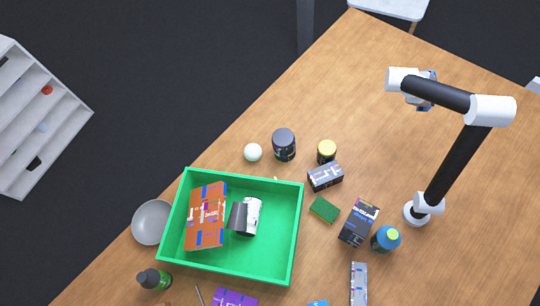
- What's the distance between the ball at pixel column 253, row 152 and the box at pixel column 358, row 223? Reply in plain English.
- It's about 44.2cm.
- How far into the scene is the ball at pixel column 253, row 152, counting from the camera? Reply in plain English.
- 110.8cm.
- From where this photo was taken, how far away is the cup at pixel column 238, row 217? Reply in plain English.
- Close to 93.6cm.
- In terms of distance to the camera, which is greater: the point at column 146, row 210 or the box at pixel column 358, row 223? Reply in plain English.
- The point at column 146, row 210 lies farther out.
